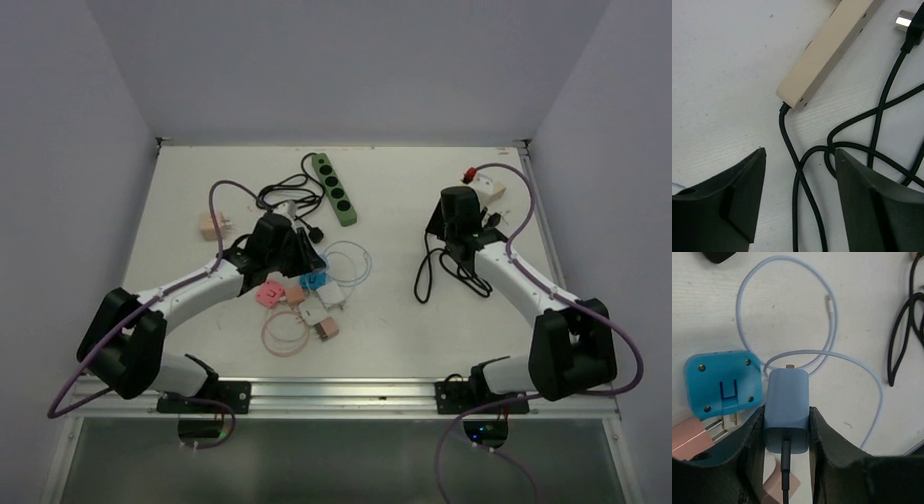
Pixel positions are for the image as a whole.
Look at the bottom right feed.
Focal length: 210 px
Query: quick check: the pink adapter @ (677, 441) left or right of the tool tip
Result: left
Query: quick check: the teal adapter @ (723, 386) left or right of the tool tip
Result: left
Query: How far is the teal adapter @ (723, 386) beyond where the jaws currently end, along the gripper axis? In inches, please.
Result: approx. 1.4 inches
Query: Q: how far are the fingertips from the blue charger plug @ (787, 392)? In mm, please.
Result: approx. 20 millimetres
